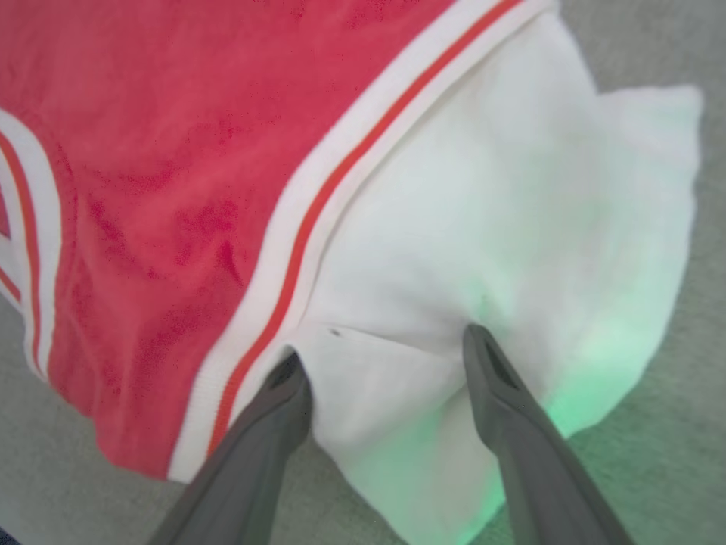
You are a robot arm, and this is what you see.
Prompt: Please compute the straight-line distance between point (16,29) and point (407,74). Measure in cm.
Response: About 15.5 centimeters

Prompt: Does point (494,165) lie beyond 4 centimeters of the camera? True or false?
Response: True

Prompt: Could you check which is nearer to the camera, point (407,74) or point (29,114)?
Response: Point (407,74)

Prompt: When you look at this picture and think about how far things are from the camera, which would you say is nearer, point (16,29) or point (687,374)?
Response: Point (687,374)

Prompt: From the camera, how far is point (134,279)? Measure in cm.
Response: About 12.4 centimeters

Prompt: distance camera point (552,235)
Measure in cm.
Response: About 10.2 centimeters

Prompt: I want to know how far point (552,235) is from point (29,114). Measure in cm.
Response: About 18.6 centimeters

